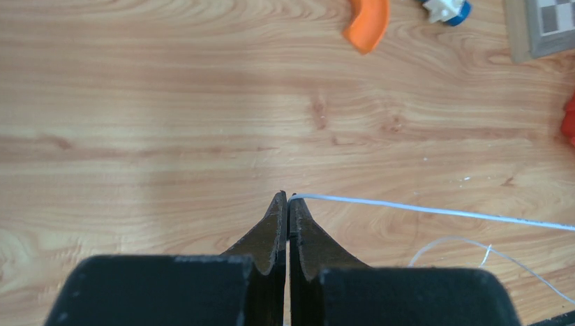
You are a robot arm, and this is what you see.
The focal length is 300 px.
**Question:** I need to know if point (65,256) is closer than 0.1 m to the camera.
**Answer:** No.

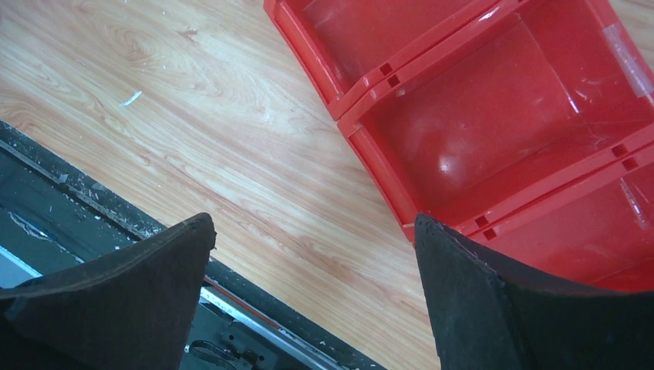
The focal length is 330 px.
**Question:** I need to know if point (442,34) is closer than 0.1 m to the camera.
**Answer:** No.

